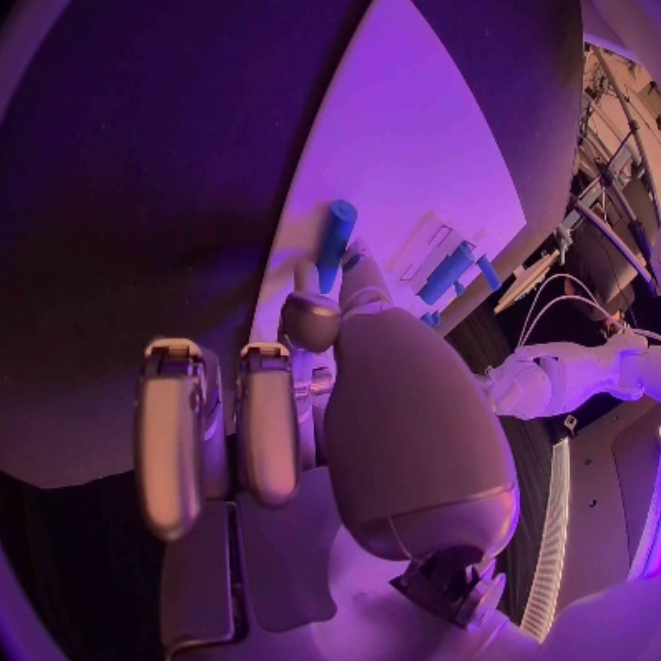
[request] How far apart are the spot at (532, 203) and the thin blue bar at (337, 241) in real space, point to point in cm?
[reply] 33.6 cm
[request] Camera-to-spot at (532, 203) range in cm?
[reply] 22.6 cm
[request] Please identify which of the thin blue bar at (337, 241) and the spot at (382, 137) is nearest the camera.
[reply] the spot at (382, 137)
